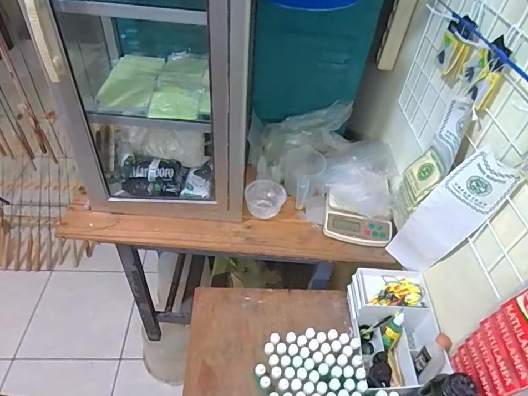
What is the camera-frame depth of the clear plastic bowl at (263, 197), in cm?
89.7
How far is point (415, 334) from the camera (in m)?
0.710
